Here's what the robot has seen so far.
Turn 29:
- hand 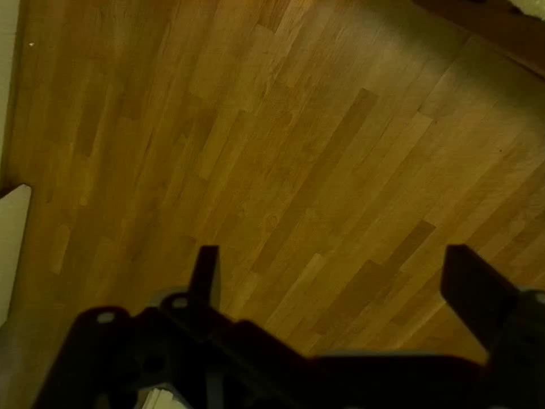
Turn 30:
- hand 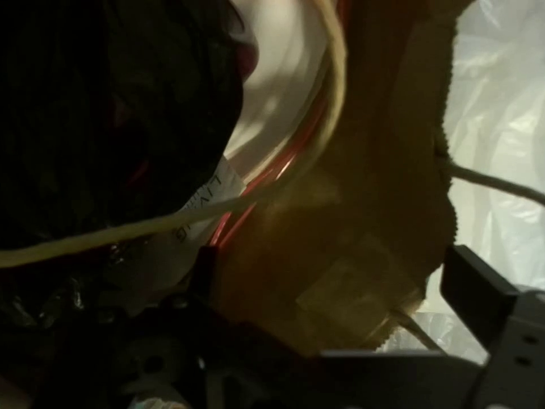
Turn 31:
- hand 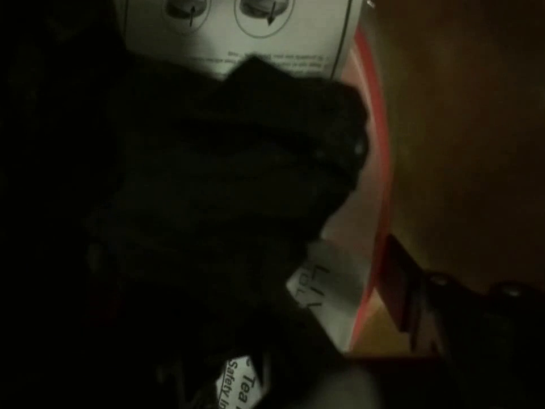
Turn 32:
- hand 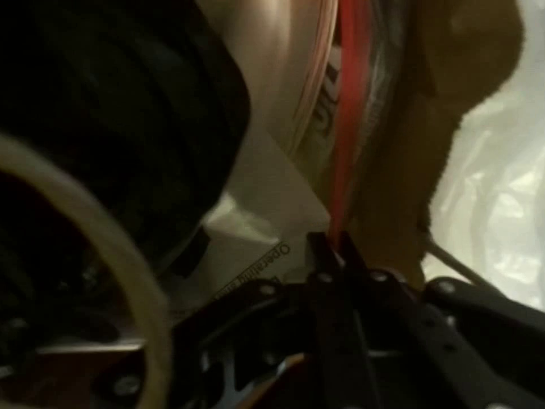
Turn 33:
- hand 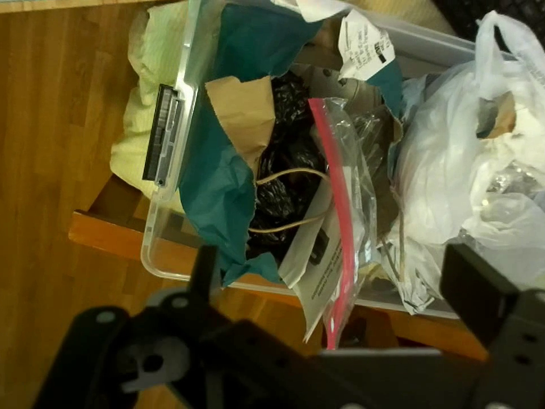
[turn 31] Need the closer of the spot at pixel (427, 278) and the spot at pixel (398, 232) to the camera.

the spot at pixel (427, 278)

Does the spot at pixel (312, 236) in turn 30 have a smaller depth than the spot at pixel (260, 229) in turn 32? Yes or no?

no

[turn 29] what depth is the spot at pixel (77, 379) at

roughly 8.5 cm

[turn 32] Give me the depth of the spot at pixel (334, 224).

roughly 16.3 cm

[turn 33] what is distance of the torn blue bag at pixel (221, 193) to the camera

roughly 55.9 cm

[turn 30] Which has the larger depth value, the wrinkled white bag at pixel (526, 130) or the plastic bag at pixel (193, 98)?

the wrinkled white bag

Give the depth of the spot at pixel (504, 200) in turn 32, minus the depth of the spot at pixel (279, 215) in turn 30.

-6.4 cm

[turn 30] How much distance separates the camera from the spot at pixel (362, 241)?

roughly 19.8 cm

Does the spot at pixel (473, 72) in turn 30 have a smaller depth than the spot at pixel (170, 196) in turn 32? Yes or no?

no

